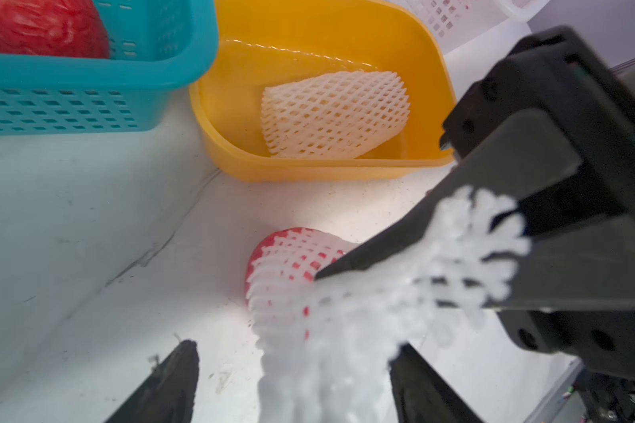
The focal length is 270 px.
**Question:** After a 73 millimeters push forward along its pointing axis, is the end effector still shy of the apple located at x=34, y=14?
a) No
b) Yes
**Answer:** b

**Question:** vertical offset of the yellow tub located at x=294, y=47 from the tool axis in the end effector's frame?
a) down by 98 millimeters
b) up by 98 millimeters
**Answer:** b

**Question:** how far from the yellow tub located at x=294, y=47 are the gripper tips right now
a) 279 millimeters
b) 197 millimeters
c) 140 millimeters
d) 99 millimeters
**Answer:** a

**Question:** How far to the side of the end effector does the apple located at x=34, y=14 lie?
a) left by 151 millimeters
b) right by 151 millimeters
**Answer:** a

